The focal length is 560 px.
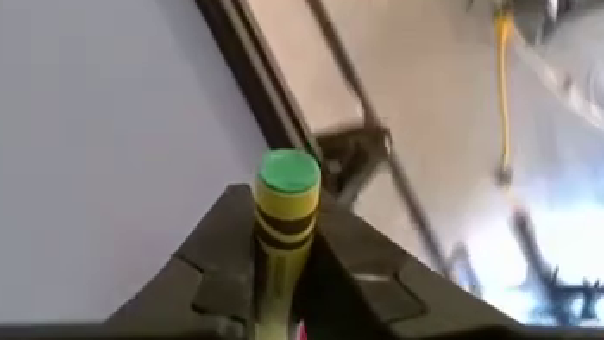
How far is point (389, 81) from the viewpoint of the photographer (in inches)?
79.50

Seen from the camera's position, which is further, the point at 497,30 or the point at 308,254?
the point at 497,30

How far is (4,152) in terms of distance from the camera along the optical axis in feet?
0.722

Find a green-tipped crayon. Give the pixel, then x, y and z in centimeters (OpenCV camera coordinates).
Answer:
(280, 245), at (-0.3, 1.1, 8.4)

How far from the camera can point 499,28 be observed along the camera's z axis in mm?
2800

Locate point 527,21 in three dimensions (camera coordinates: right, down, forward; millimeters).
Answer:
(1151, -773, 3023)

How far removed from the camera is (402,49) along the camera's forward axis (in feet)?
6.972

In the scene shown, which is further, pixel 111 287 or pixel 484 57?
pixel 484 57

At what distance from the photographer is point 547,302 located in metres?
2.682

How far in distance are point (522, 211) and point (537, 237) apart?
0.546ft

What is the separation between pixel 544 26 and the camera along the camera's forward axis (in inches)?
122.57

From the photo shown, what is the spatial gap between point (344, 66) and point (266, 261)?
1.810 meters

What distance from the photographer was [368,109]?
190.5 centimetres

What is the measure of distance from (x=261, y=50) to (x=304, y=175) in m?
0.251

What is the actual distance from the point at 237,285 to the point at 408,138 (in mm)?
2028

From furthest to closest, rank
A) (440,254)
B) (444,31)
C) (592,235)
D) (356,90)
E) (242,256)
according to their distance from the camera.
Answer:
(592,235) → (444,31) → (440,254) → (356,90) → (242,256)

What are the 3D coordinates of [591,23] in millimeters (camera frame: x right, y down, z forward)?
(1812, -938, 3753)

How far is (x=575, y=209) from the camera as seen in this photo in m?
3.102
